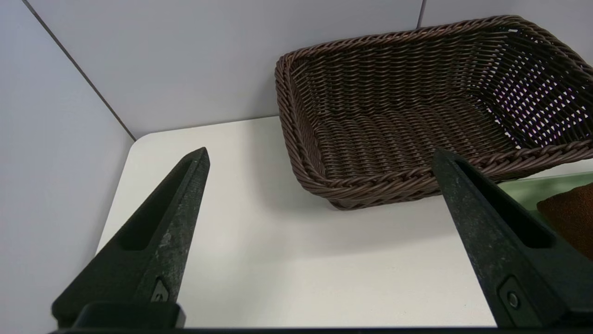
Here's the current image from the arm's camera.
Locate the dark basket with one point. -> <417, 115>
